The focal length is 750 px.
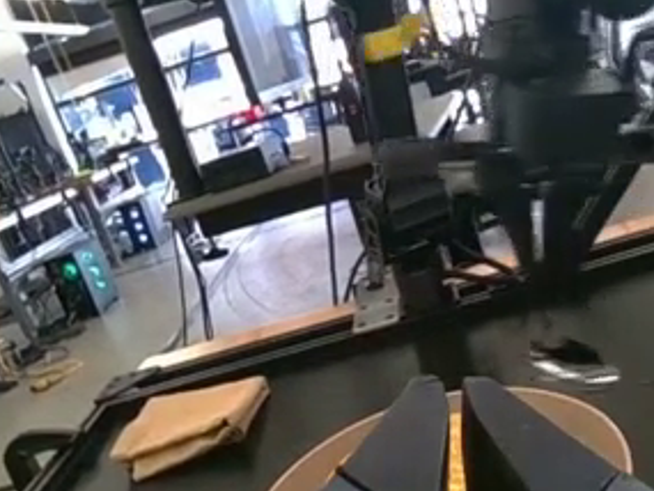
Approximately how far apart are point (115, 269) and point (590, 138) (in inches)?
224.46

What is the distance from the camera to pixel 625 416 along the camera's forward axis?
486 mm

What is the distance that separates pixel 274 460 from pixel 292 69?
0.879 metres

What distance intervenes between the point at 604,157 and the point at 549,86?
0.051 meters

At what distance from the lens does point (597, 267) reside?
73.6cm

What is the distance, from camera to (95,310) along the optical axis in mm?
5060

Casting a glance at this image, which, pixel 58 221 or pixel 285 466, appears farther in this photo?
pixel 58 221

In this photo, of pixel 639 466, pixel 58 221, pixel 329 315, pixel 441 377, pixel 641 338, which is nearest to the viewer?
pixel 639 466

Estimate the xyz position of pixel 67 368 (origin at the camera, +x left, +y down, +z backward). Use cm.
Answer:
(140.5, 67.5, -413.9)

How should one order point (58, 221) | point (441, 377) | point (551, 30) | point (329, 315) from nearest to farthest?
point (551, 30)
point (441, 377)
point (329, 315)
point (58, 221)

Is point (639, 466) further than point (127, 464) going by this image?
No

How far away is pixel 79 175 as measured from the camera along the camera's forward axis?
5247 millimetres

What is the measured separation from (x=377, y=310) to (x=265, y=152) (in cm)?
52.3

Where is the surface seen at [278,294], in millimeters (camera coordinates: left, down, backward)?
(215, 230, -3435)

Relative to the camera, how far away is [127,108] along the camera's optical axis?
5610 mm

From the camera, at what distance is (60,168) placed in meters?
5.277

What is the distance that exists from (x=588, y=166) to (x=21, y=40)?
18.947 ft

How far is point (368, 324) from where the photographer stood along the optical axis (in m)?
0.783

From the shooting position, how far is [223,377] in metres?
0.808

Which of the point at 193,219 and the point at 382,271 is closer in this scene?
the point at 382,271

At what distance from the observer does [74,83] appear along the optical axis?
5.543 meters

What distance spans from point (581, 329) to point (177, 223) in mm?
817

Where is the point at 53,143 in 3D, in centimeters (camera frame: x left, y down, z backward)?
(186.3, -69.3, -530.7)
